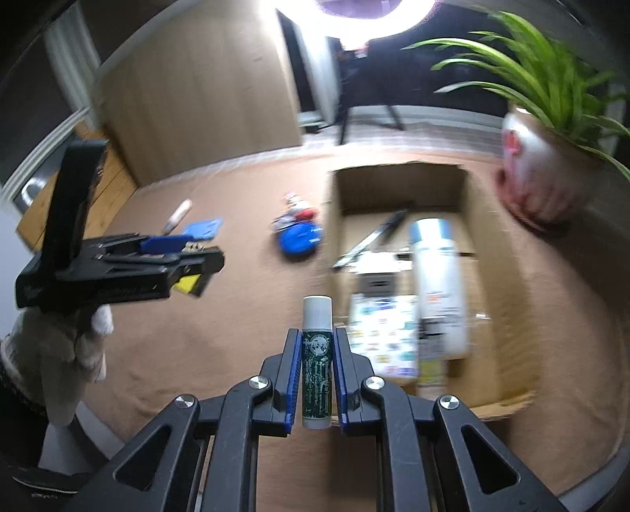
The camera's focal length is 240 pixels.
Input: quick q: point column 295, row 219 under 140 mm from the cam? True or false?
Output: false
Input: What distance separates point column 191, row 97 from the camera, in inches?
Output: 15.2
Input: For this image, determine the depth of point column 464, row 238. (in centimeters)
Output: 24.6
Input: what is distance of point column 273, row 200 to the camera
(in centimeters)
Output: 36.4
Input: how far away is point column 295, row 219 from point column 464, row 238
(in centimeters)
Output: 21.1
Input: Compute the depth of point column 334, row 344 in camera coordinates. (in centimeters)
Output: 10.7
